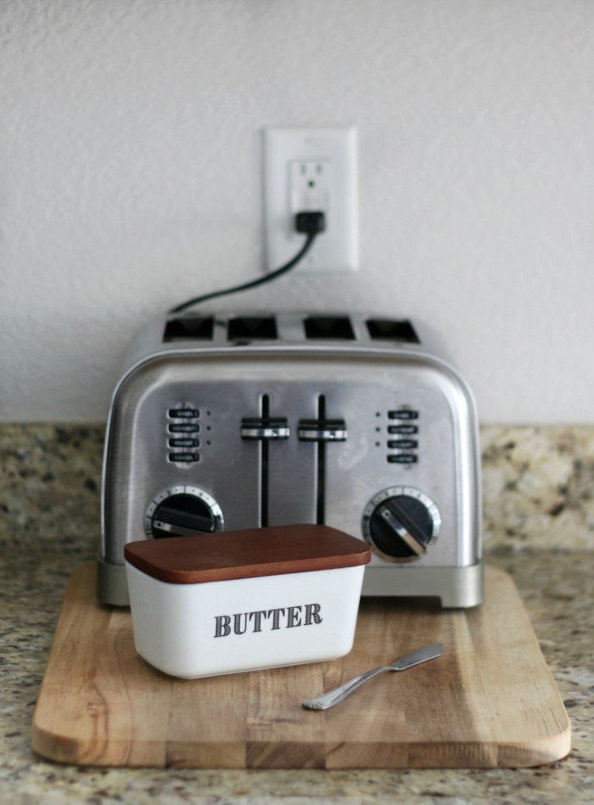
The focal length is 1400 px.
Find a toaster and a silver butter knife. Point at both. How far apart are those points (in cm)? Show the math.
Toaster: pixel (298, 443), depth ≈ 101.3 cm
Silver butter knife: pixel (364, 677), depth ≈ 90.6 cm
Offset across the image ≈ 15.4 cm
Depth offset = 101.3 - 90.6 = 10.7 cm
Straight-line distance = √(offset across the image² + depth offset²) = √(15.4² + 10.7²) = 18.8 cm
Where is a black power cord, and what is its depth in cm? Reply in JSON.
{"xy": [303, 227], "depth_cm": 118.9}
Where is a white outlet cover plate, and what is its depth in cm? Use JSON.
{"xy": [332, 196], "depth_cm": 119.8}
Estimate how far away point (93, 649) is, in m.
0.95
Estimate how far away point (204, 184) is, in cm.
119.6
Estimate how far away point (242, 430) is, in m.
1.01
